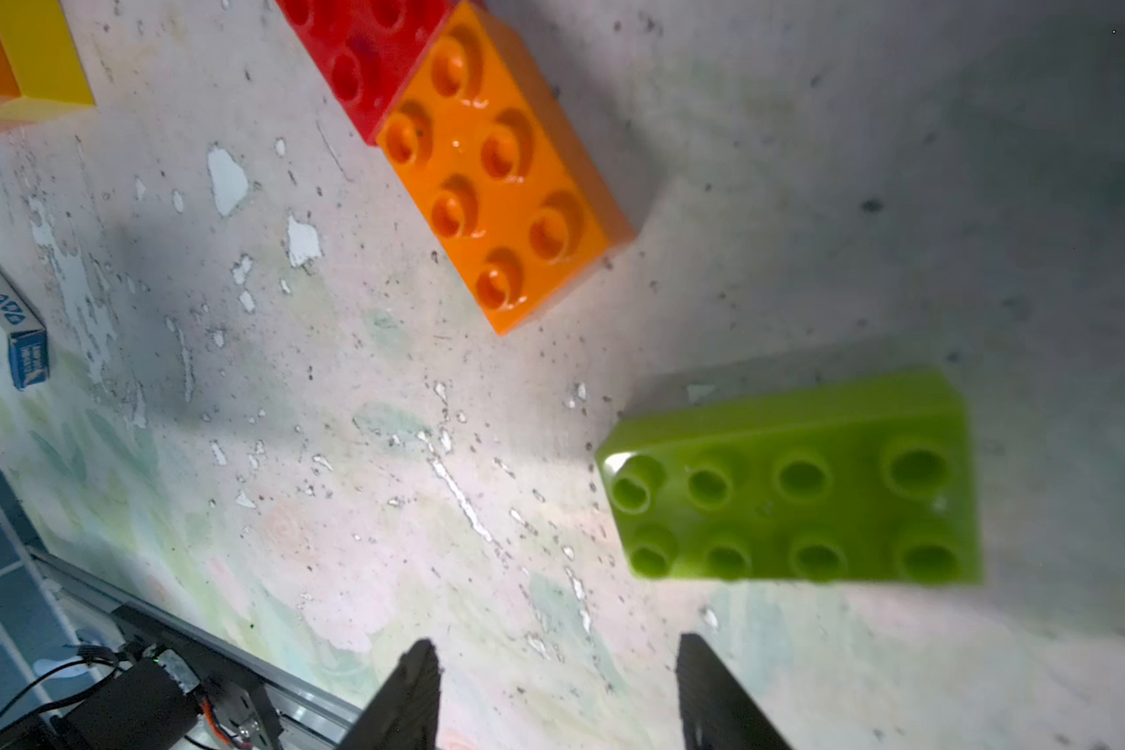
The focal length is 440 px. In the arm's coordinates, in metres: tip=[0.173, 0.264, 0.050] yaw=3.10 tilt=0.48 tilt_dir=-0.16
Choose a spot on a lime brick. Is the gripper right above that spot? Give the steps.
Lime brick: pixel (799, 485)
Spot straight below the gripper: (613, 538)
Gap right in the picture: about 0.038 m
Gap up in the picture: about 0.040 m
Picture right, in the arm's axes = (cos(yaw), sin(yaw)) = (cos(3.10), sin(3.10)) = (-0.999, 0.042)
Picture up, in the arm's axes = (-sin(yaw), cos(yaw)) = (-0.042, -0.999)
Move = gap right * picture right + gap up * picture up = 0.038 * (-0.999, 0.042) + 0.040 * (-0.042, -0.999) = (-0.040, -0.038) m
Goal = tip + move = (0.173, 0.264) + (-0.040, -0.038) = (0.133, 0.226) m
Distance to move = sqrt((-0.040)^2 + (-0.038)^2) = 0.055 m
Lined up (within 0.02 m)? 0.055 >= 0.02, so no
